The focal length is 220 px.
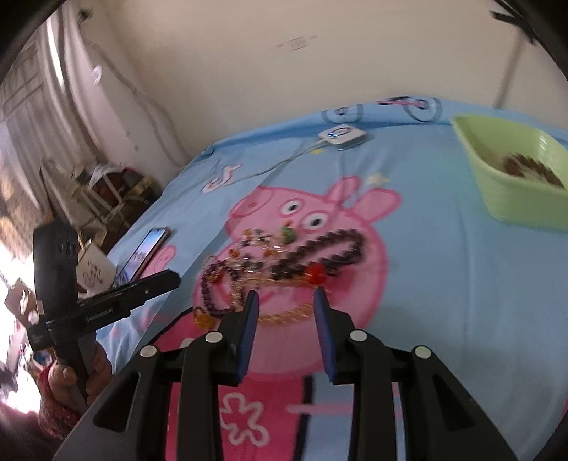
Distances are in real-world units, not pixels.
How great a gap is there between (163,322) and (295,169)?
276mm

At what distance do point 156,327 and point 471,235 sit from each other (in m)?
0.313

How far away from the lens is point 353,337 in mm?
74

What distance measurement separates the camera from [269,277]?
0.605 ft

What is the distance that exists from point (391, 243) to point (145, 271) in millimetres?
332

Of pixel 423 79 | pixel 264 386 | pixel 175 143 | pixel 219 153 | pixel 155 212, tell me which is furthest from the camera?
pixel 175 143

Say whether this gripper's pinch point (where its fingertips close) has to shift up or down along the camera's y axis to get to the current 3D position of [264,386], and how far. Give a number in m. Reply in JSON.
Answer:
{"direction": "down", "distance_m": 0.056}

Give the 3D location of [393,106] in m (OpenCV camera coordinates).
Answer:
(0.191, -0.242, 0.298)

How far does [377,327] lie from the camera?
12.0cm

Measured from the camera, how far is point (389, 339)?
111 mm

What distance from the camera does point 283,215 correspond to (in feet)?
0.800

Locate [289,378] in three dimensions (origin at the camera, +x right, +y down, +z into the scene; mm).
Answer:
(2, 85, 118)

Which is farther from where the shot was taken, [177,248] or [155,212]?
[155,212]

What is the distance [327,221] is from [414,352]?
158 millimetres

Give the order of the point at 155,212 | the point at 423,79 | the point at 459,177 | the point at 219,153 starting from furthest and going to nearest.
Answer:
the point at 219,153
the point at 155,212
the point at 423,79
the point at 459,177

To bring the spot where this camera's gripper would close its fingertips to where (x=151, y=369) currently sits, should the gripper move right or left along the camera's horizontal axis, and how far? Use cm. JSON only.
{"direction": "left", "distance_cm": 4.7}

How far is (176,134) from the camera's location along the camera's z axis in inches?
25.68

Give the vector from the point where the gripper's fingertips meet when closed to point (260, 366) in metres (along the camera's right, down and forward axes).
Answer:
(-0.018, 0.047, 0.001)

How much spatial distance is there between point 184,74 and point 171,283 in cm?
61.1

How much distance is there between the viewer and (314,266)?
156 millimetres

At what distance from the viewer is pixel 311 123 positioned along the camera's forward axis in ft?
1.323

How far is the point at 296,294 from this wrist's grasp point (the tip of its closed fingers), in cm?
3.4

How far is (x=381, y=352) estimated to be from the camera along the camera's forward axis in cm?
6.5

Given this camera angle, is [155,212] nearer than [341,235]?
No

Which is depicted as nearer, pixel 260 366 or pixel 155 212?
pixel 260 366

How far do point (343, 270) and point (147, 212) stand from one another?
54.6cm

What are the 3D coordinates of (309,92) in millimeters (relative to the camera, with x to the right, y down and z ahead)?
(51, -322, 386)
